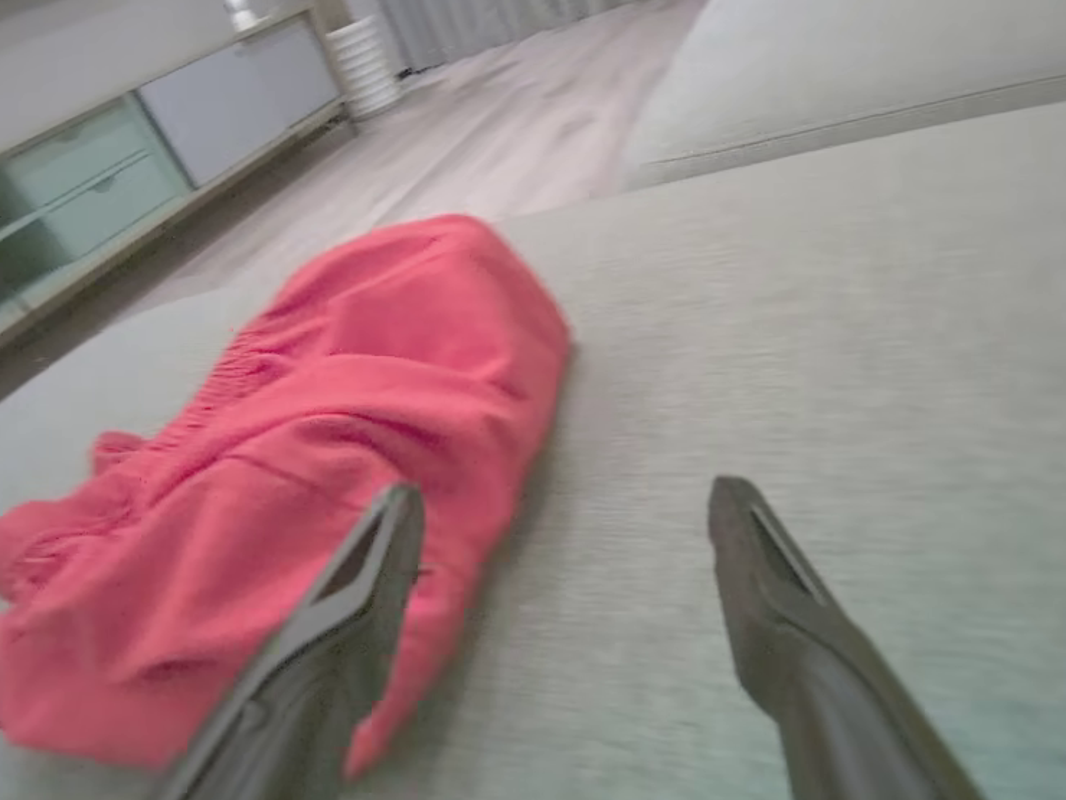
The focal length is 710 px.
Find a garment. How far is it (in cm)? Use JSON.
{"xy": [379, 387], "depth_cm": 19.2}
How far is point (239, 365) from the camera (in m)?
0.237
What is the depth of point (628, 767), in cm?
14.1
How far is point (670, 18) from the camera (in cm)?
270.7
